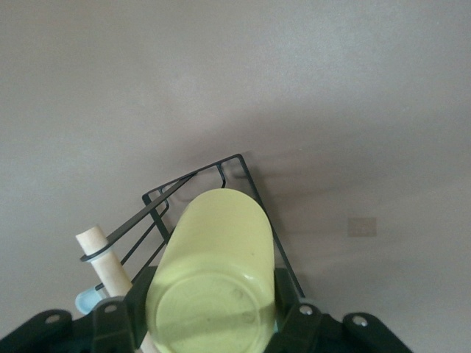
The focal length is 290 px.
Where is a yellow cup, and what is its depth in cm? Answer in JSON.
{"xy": [210, 303], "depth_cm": 12.4}
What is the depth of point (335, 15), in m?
0.26
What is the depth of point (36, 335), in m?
0.10
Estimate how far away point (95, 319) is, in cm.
10.6
